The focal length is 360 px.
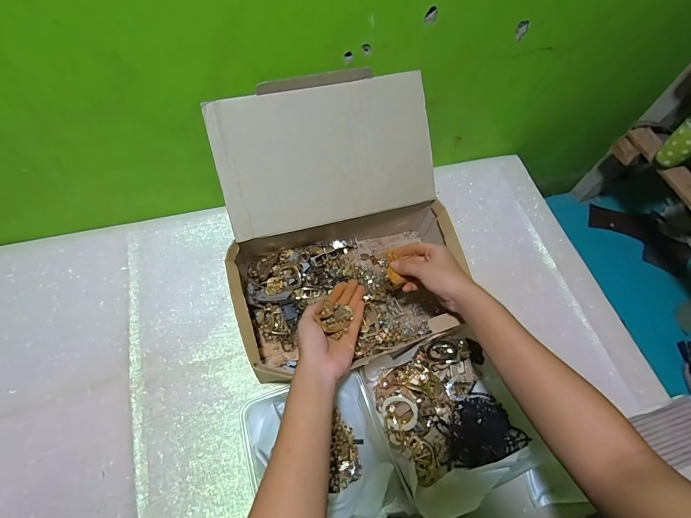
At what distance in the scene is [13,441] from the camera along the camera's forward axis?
0.480 m

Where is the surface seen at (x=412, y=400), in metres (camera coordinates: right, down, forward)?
(0.092, 0.194, 0.495)

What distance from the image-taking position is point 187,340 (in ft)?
1.826

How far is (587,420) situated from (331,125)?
18.12 inches

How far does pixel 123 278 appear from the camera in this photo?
59.9 cm

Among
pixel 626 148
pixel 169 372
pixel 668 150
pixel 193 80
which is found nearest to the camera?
pixel 193 80

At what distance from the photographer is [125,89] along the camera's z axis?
1.456 feet

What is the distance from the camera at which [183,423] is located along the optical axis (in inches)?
19.79

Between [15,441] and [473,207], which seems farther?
[473,207]

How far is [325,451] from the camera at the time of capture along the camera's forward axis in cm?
37.0

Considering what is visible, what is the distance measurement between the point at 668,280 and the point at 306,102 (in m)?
0.878

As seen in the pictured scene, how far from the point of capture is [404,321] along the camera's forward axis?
586 mm

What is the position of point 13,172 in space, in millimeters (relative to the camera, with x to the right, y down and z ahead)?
(-465, -122, 504)

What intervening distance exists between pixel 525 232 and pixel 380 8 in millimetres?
454

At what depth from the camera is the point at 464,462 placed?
19.45 inches

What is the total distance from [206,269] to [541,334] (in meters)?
0.583

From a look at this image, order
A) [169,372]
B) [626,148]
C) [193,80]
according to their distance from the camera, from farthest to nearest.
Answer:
1. [626,148]
2. [169,372]
3. [193,80]

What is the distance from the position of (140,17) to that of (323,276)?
1.295 feet

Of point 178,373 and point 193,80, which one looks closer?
point 193,80

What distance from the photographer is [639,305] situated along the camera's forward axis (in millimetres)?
794

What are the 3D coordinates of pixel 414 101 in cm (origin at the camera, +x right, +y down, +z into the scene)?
(10.2, -23.2, 53.3)

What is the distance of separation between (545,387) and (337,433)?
273 millimetres
